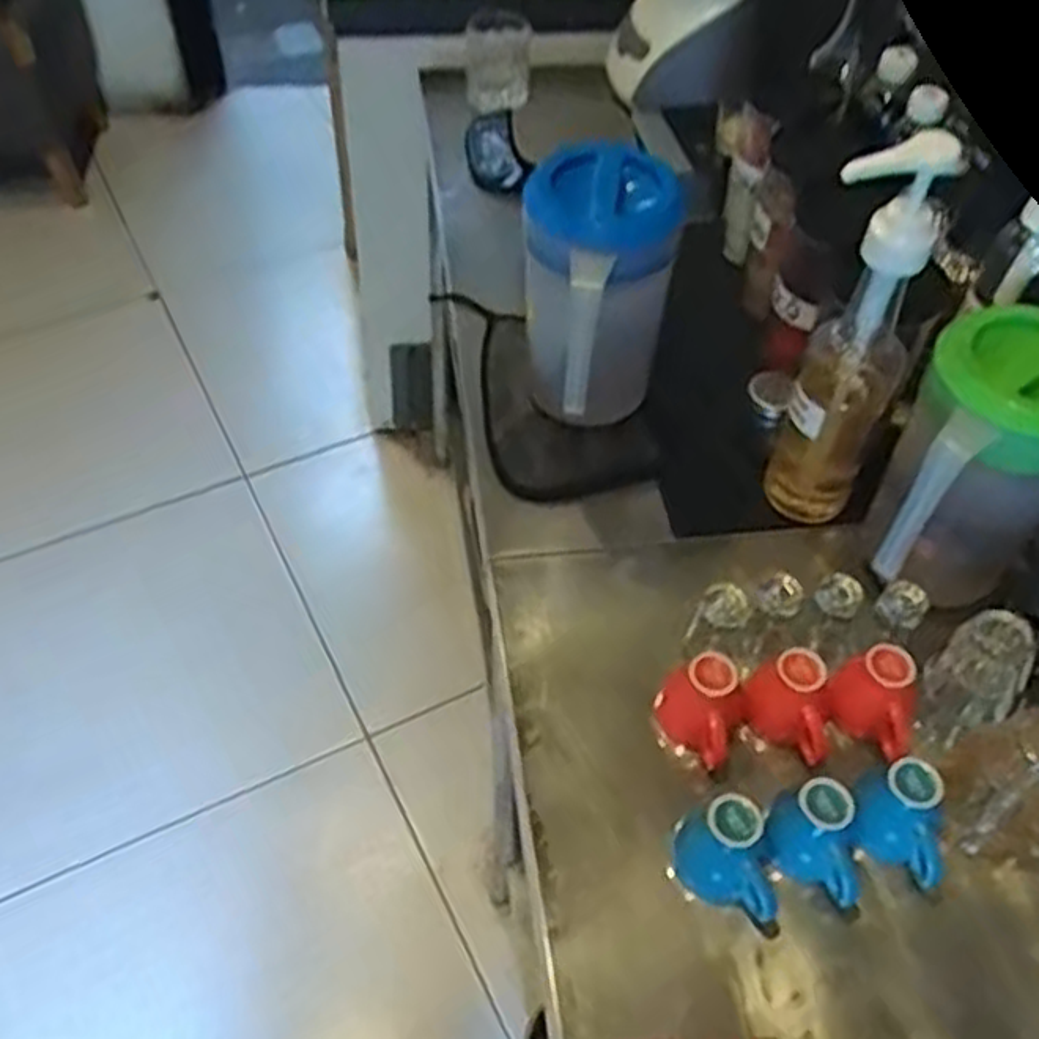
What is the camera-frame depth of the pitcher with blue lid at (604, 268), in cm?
84.6
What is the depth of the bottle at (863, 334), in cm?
76.1
